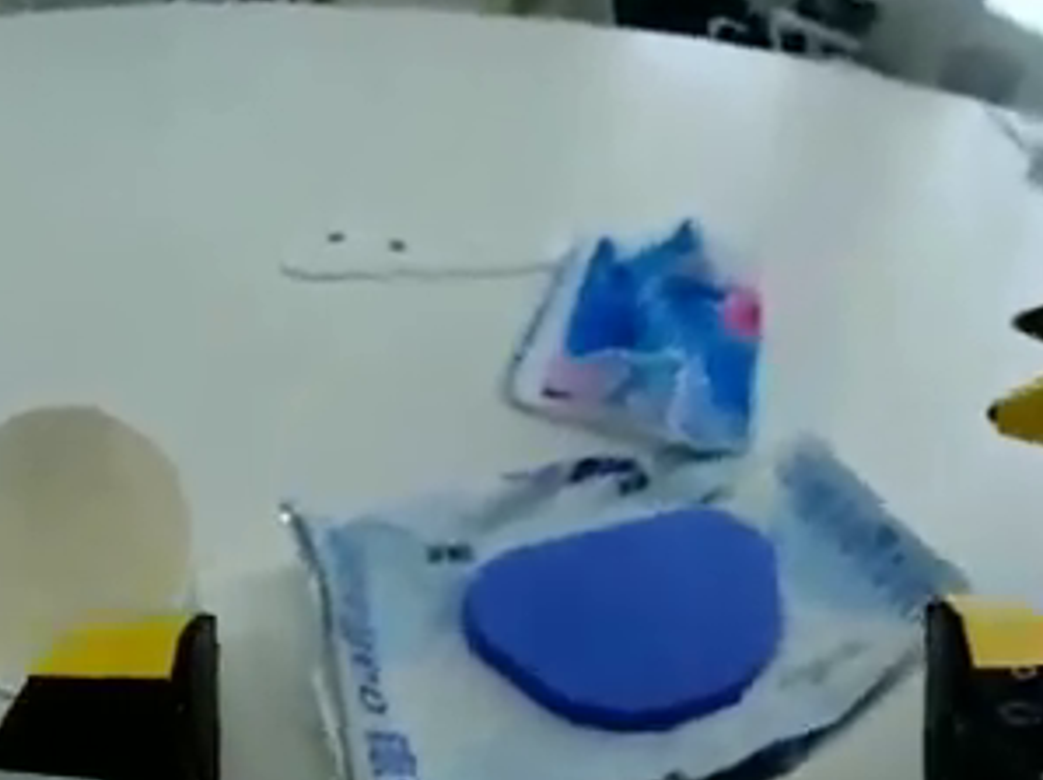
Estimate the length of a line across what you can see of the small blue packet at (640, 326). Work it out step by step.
True size ≈ 11.0 cm
Opposite edges: (544, 299), (756, 359)
Apparent size = √((756 - 544)² + (359 - 299)²) = 220 px
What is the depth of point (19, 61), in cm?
54.4
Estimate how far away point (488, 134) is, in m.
0.55
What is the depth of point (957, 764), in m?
0.07
